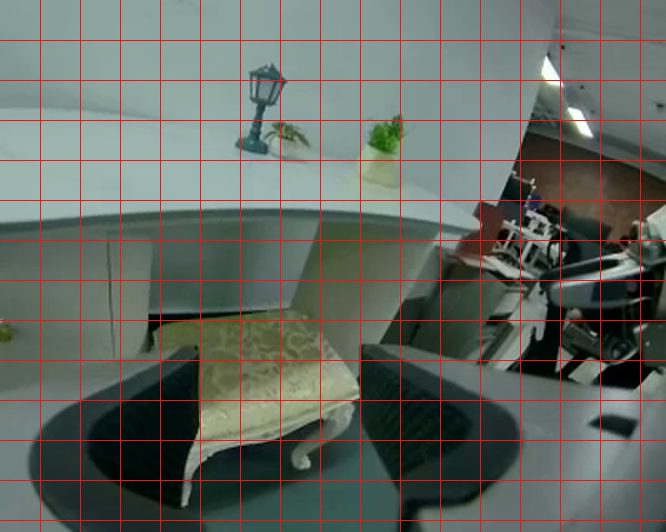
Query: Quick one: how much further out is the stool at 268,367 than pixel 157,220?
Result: roughly 312 mm
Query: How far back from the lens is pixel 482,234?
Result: roughly 1723 mm
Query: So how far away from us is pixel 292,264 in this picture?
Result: roughly 1159 mm
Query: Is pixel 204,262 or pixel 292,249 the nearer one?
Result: pixel 204,262
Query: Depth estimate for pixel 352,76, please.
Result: roughly 822 mm
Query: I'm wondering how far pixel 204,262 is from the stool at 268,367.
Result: roughly 560 mm
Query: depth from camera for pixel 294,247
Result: roughly 1109 mm
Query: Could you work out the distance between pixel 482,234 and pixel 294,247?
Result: roughly 1253 mm
